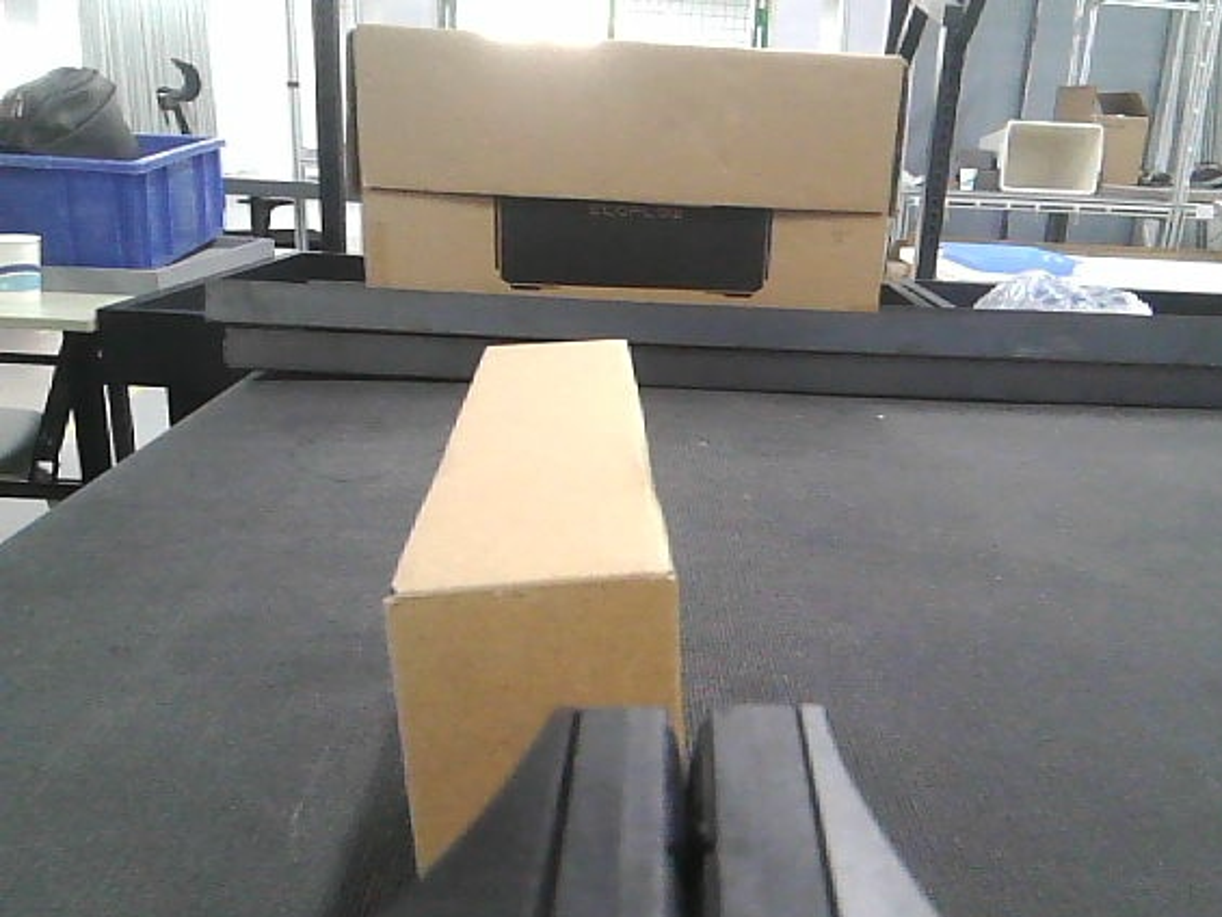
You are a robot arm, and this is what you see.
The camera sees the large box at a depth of 93.8 cm.
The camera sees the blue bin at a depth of 152.0 cm.
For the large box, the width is 21.3 cm.
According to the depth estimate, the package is 19.9 cm from the camera.
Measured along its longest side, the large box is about 47.8 cm.
